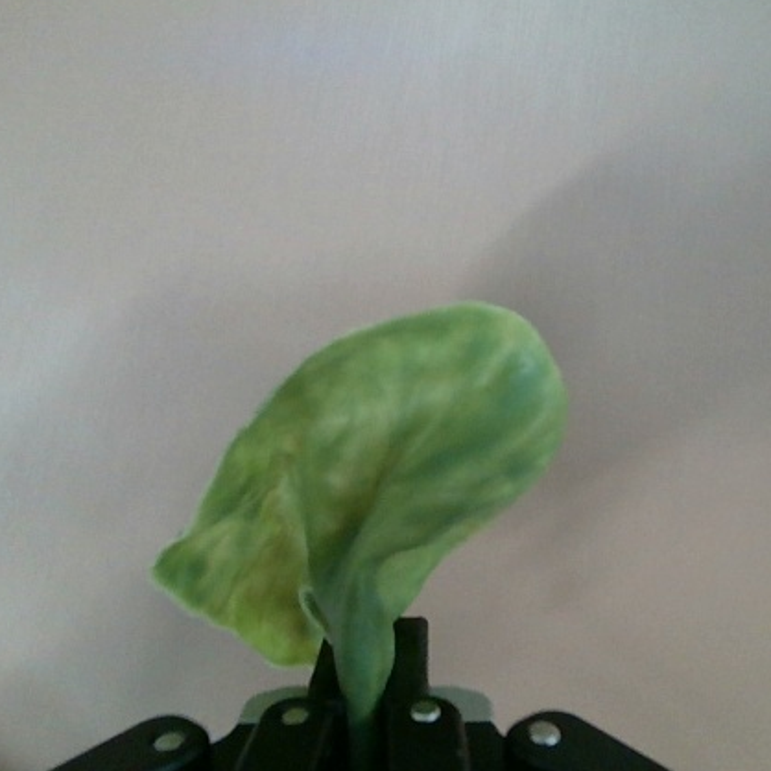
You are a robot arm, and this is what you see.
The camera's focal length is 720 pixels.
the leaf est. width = 4.9 cm
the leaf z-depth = 14.0 cm
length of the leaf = 9.0 cm
